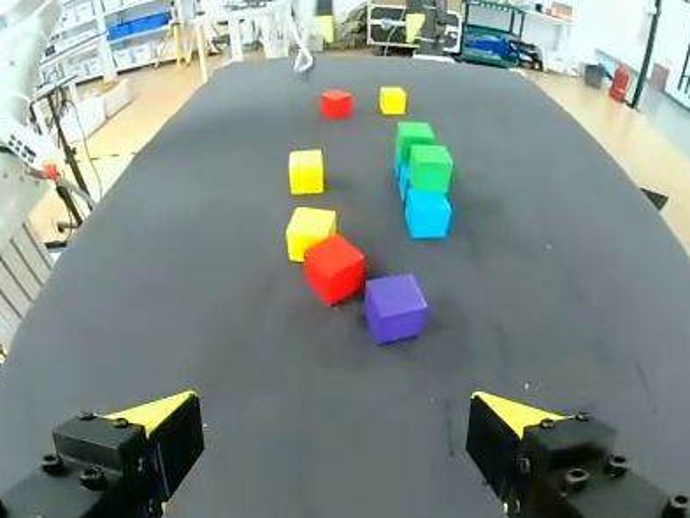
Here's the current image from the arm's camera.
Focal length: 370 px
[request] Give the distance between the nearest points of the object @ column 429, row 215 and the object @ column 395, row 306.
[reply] approximately 7.2 centimetres
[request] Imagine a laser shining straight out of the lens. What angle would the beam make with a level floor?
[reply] approximately 45°
